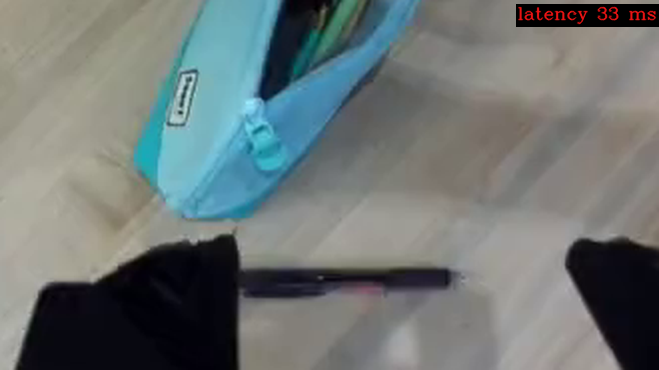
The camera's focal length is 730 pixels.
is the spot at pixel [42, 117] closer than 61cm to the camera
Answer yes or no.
yes

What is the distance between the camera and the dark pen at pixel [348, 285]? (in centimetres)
42.7

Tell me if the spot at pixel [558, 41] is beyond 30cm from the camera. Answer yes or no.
yes

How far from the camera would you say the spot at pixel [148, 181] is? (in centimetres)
40.4

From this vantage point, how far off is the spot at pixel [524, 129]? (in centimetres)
46.3

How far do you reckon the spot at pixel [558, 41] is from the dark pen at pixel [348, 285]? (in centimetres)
20.3

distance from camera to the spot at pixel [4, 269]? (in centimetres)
40.9

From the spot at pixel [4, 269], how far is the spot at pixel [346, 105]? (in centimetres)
22.8

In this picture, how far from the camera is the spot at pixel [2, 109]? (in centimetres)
42.6

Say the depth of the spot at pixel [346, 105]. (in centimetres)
45.2

